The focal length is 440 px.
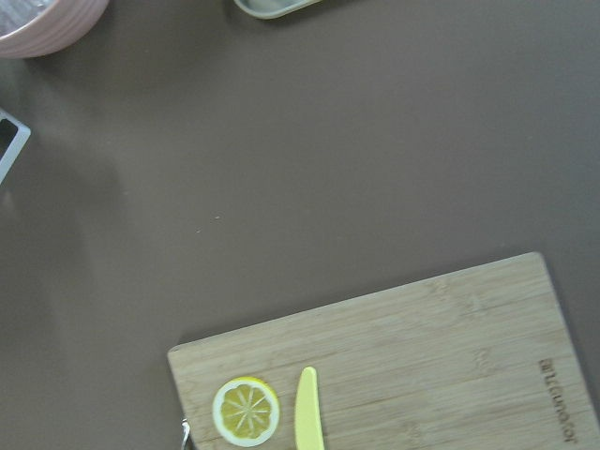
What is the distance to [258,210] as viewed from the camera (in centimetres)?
38.7

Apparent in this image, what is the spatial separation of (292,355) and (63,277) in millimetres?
228

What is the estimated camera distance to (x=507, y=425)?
34.3 cm

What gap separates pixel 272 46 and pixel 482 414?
356mm

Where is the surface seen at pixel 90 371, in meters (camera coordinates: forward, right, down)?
(0.401, -0.193, 0.133)

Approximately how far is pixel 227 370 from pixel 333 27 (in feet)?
1.022

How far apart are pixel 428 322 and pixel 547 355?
9.3 cm

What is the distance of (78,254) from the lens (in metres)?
0.406

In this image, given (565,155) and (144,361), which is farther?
(144,361)

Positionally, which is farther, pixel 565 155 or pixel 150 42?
pixel 150 42

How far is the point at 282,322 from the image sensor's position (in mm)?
368

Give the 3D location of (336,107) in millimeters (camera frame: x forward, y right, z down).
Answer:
(381, 31, -105)

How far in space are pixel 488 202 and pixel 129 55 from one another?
34.7 centimetres

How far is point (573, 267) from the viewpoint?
0.355 m

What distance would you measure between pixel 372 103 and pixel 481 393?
0.835ft

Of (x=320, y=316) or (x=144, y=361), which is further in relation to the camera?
(x=144, y=361)

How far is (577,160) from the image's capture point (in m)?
0.357

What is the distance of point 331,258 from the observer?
37.8cm

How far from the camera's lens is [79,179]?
1.337 ft

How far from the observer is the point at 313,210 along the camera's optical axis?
0.381m

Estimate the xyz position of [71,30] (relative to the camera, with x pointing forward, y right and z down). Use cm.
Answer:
(35.2, -18.5, -16.0)
